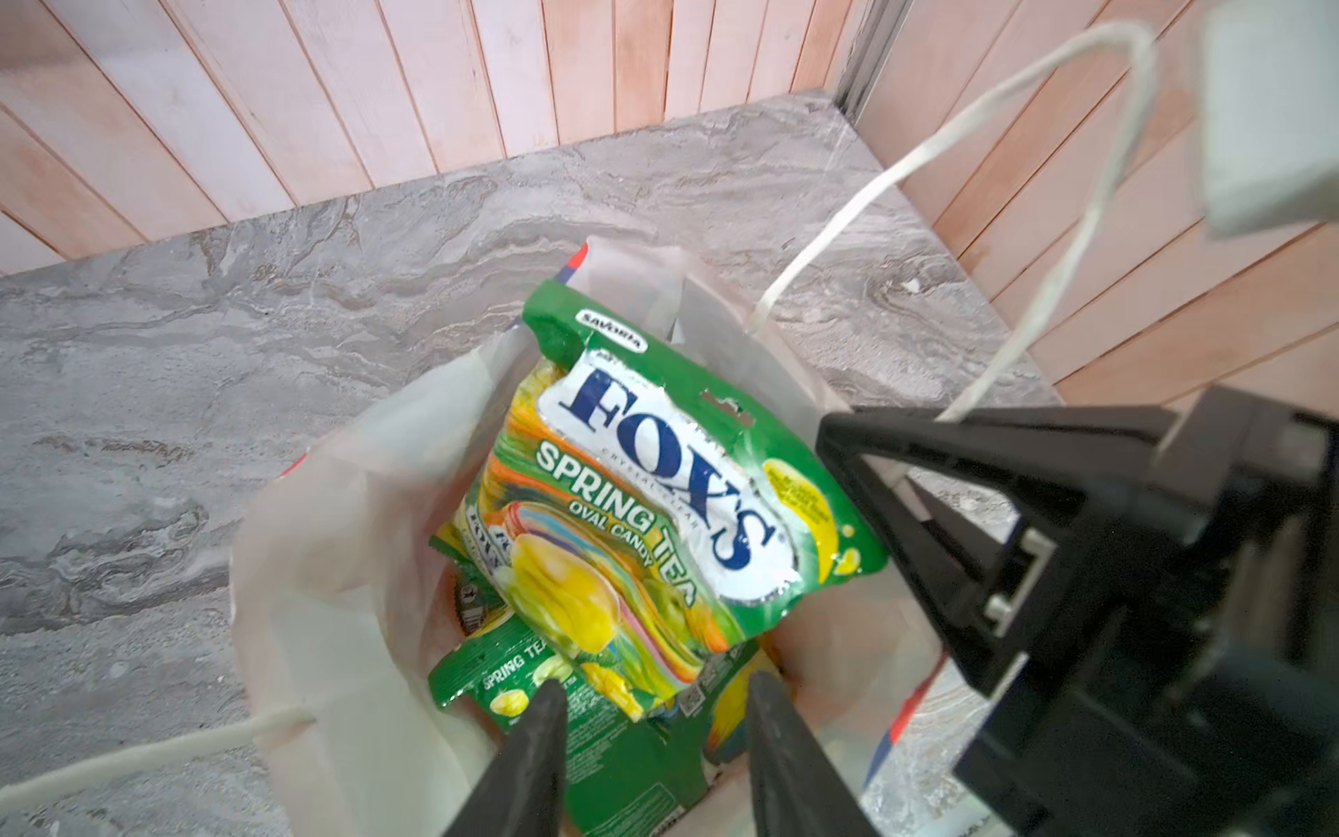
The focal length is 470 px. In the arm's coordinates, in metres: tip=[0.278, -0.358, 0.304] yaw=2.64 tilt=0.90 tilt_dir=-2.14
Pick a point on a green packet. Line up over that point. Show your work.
Green packet: pixel (653, 518)
Where the gripper would land: (633, 686)
Gap right in the picture ≈ 0.004 m
Gap up in the picture ≈ 0.045 m
Picture right, in the arm's axes = (cos(yaw), sin(yaw)) = (cos(2.64), sin(2.64)) = (-0.877, 0.481)
Picture up, in the arm's axes = (-sin(yaw), cos(yaw)) = (-0.481, -0.877)
Move = gap right · picture right + gap up · picture up = 0.004 · (-0.877, 0.481) + 0.045 · (-0.481, -0.877) = (-0.025, -0.038) m
Goal = tip + move = (0.278, -0.358) + (-0.025, -0.038) = (0.253, -0.396) m
Length of the move = √((-0.025)² + (-0.038)²) = 0.045 m
Lined up already (within 0.02 m)? 0.045 ≥ 0.02, so no
